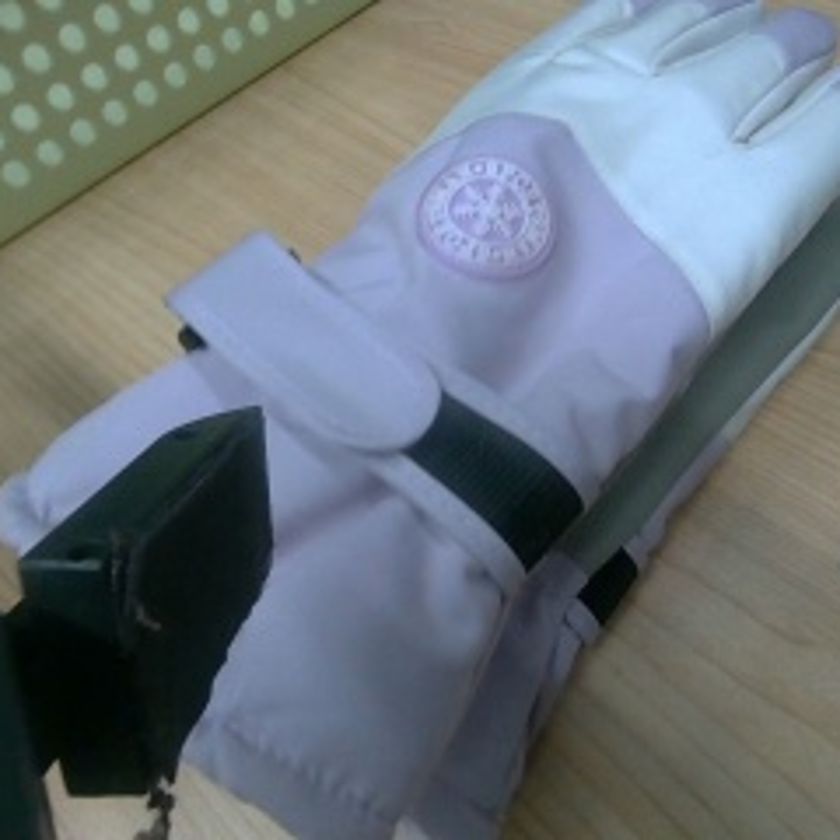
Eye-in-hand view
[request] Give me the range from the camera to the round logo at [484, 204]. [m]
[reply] The depth is 0.160 meters.
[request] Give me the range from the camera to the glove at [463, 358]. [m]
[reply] The depth is 0.148 meters.
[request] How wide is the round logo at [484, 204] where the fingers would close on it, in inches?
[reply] Around 1.1 inches across.
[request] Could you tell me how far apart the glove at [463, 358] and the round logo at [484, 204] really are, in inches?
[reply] The distance is about 1.4 inches.
